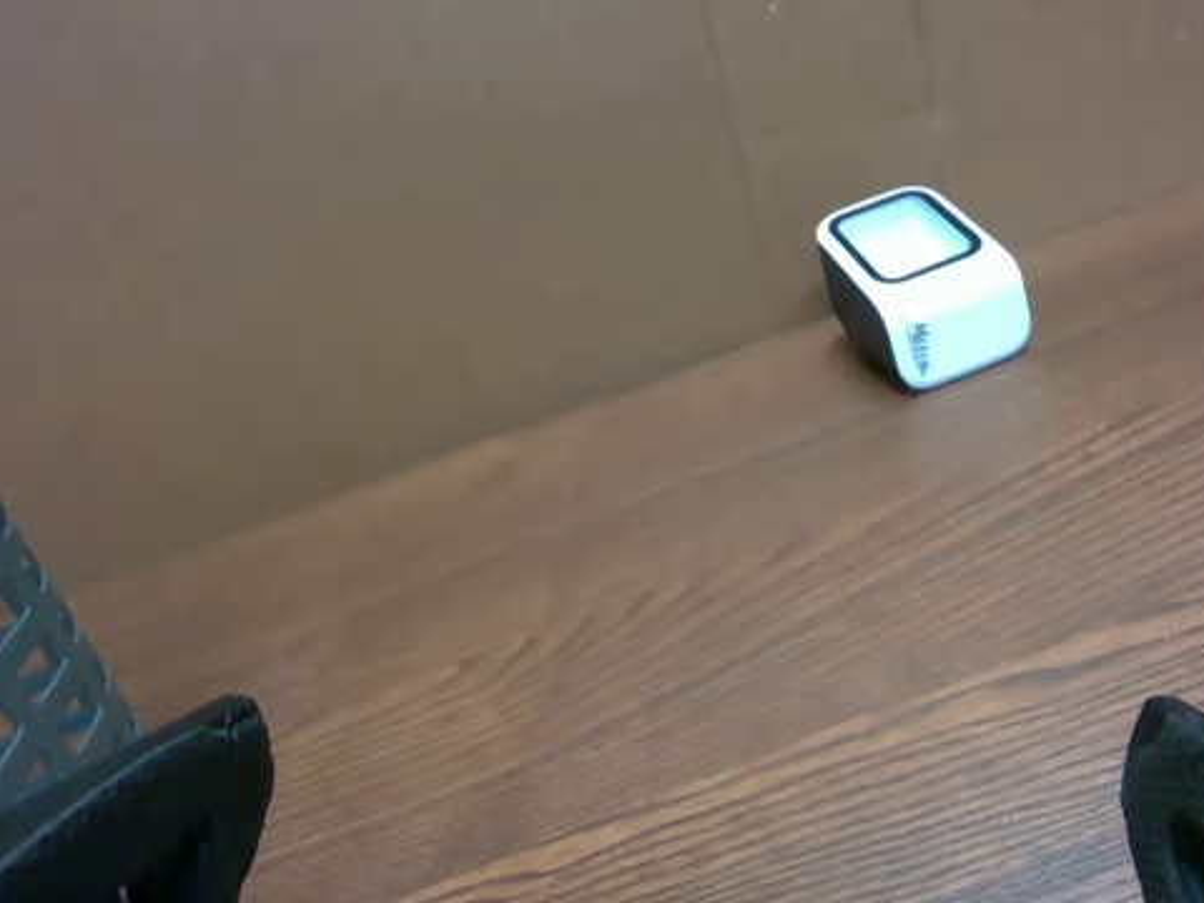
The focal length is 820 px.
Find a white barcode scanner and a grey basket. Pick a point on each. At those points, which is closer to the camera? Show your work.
White barcode scanner: pixel (921, 274), depth ≈ 48.3 cm
Grey basket: pixel (3, 711), depth ≈ 25.0 cm
Compare the depths: 25.0 < 48.3
Answer: grey basket
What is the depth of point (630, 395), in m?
0.618
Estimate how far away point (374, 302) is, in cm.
58.5
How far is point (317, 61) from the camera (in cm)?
51.5
